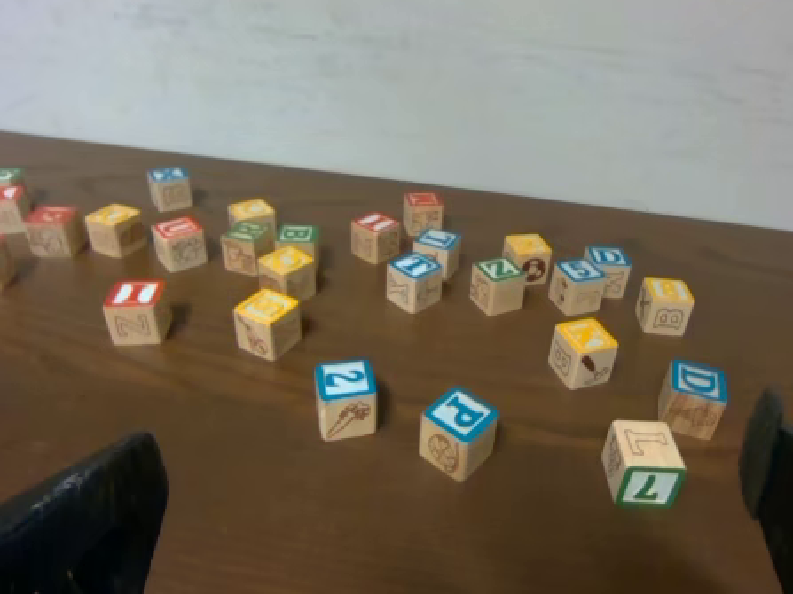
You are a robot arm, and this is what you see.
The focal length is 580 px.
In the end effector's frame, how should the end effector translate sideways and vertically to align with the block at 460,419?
Right: 0.2 inches and down: 4.7 inches

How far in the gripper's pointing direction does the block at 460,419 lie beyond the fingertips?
6.4 inches

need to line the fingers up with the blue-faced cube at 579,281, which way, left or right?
Right

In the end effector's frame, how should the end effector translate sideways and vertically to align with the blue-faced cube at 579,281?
Right: 3.7 inches and down: 4.3 inches

